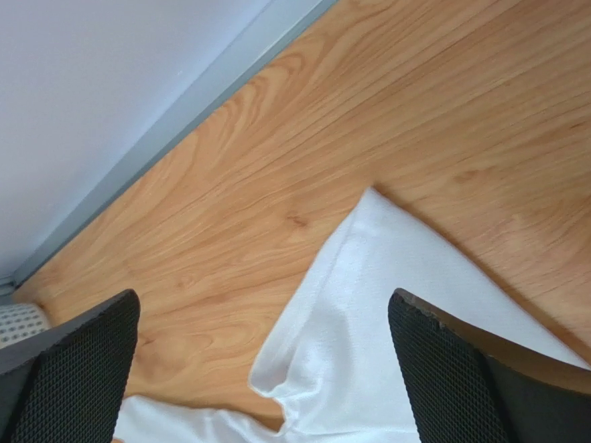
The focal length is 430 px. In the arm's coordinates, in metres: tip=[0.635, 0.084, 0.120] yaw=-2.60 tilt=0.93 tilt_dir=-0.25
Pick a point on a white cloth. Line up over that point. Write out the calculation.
White cloth: at (325, 367)
Going straight down, the gripper lands at: (395, 237)
Offset right in the picture ≈ -0.043 m
Offset up in the picture ≈ -0.092 m
Picture right, in the arm's axes = (cos(yaw), sin(yaw)) = (cos(-2.60), sin(-2.60)) = (-0.857, -0.516)
Picture up, in the arm's axes = (-sin(yaw), cos(yaw)) = (0.516, -0.857)
Move = offset right · picture right + offset up · picture up = -0.043 · (-0.857, -0.516) + (-0.092) · (0.516, -0.857) = (-0.011, 0.101) m
Goal = tip + move = (0.635, 0.084) + (-0.011, 0.101) = (0.624, 0.185) m
Distance to move = √((-0.011)² + 0.101²) = 0.102 m
Lined up before the move (within 0.02 m)? 0.102 ≥ 0.02, so no
